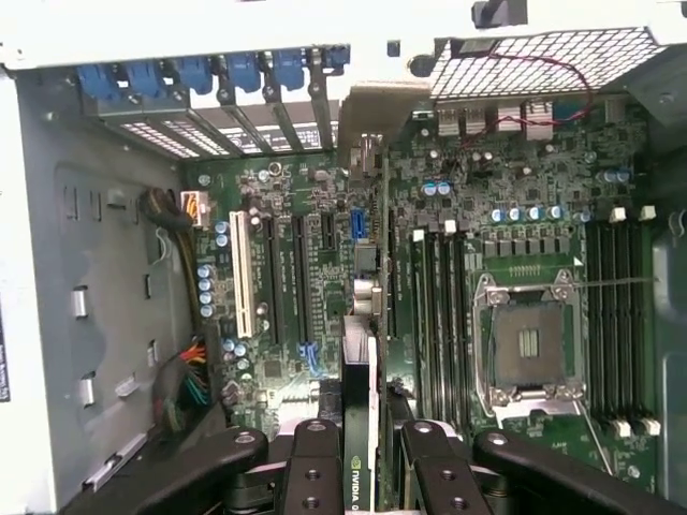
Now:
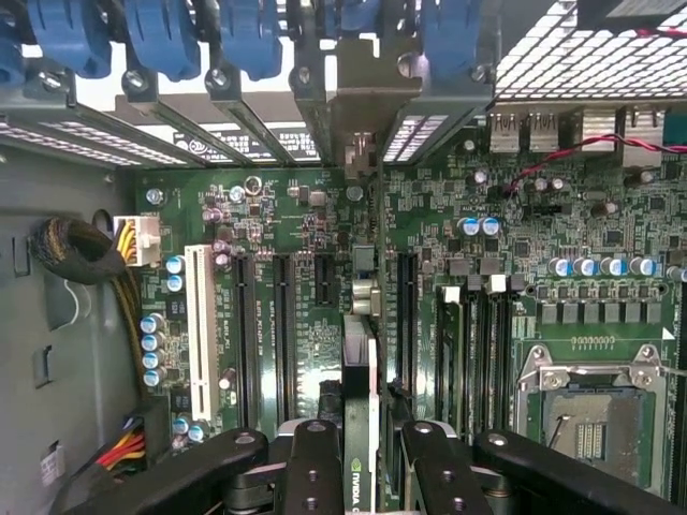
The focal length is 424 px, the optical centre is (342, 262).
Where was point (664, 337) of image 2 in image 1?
[575, 264]
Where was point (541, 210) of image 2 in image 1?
[478, 175]
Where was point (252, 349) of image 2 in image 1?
[279, 286]
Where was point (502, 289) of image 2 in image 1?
[454, 230]
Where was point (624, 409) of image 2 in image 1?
[550, 317]
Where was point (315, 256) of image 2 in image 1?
[321, 217]
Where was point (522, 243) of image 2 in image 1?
[468, 200]
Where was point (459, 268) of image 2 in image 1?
[424, 220]
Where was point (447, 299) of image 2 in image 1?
[415, 239]
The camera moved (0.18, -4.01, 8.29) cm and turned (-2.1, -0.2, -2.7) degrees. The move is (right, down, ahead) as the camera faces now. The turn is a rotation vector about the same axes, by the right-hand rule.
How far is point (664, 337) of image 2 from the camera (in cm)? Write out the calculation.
Match in image 1: (575, 264)
Lens distortion: small
Corrected for the turn = (575, 264) rotated by (2.1, 0.2, 2.7) degrees = (577, 259)
Disparity in x = 577 - 664 = -87 px
Pixels from centre = 577 - 342 = 235 px
Depth = (focal length * move right - pixels from centre * move ahead) / disparity = (424 * 0.18 - 235 * 8.29) / (-87) = (76.32 - 1948.15) / (-87) = -1871.83 / (-87) = 21.5 cm
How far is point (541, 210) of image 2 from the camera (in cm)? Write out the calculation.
Match in image 1: (478, 175)
Lens distortion: small
Corrected for the turn = (478, 175) rotated by (2.1, 0.2, 2.7) degrees = (485, 165)
Disparity in x = 485 - 541 = -56 px
Pixels from centre = 485 - 342 = 143 px
Depth = (focal length * move right - pixels from centre * move ahead) / disparity = (424 * 0.18 - 143 * 8.29) / (-56) = (76.32 - 1185.47) / (-56) = -1109.15 / (-56) = 19.8 cm
